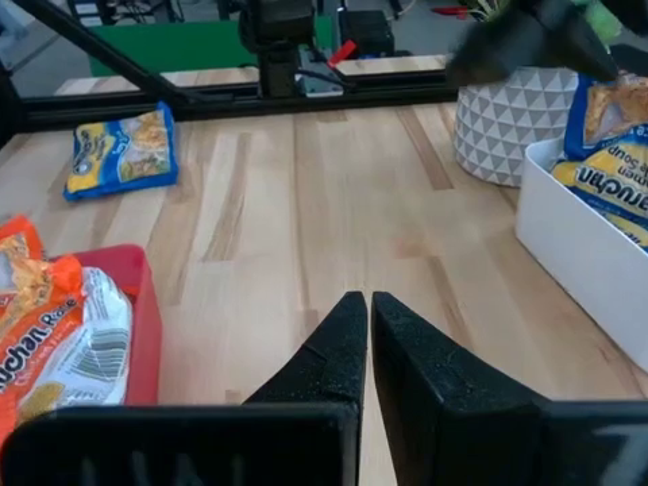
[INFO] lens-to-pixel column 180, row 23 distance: 150.0 cm.
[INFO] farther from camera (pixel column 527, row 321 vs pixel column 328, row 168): Pixel column 328, row 168.
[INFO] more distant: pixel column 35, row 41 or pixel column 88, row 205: Pixel column 35, row 41.
